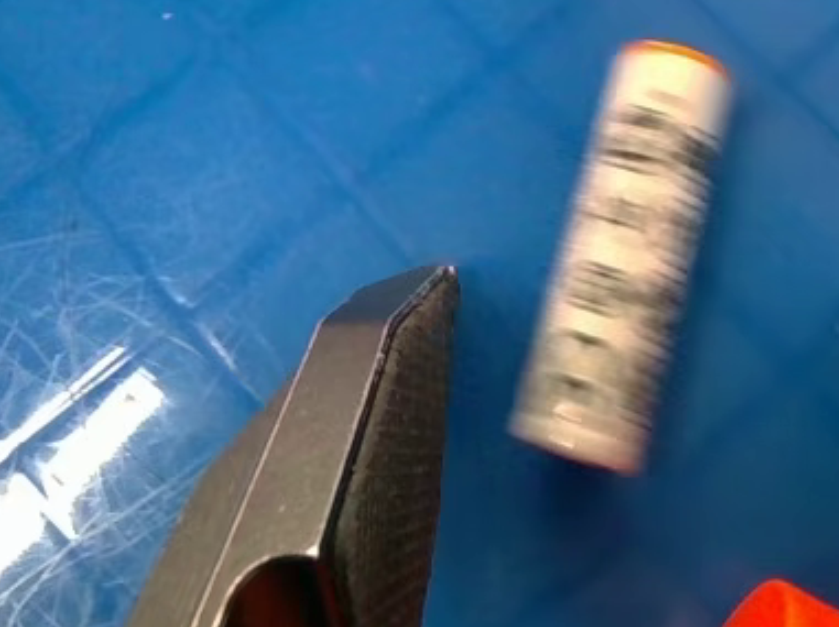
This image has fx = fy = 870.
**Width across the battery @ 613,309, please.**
roughly 1.5 cm

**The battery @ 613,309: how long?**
Probably 5.1 cm.

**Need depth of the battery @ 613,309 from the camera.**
Around 9.9 cm.

